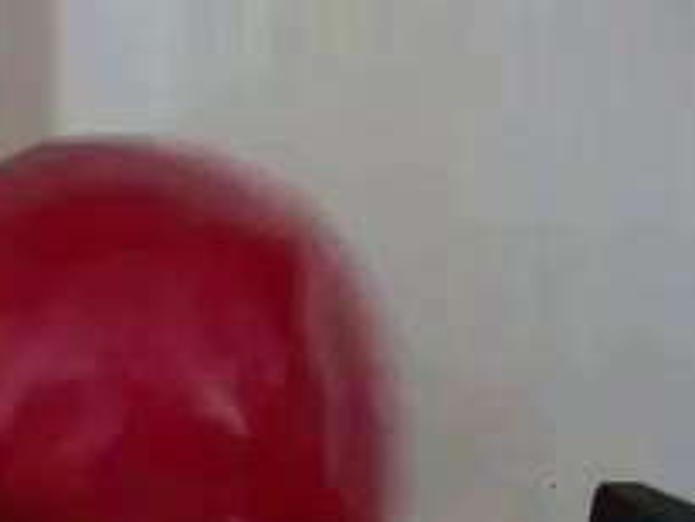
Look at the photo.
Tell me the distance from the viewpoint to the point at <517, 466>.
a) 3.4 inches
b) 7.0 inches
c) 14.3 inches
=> b
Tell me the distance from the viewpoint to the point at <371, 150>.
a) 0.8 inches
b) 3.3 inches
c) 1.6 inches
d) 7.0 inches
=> d
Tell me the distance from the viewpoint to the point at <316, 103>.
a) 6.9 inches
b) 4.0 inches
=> a
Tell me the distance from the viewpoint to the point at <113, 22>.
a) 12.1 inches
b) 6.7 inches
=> b
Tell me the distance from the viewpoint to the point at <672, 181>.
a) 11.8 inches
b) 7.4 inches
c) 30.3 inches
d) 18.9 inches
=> b
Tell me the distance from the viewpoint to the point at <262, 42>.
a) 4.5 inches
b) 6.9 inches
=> b
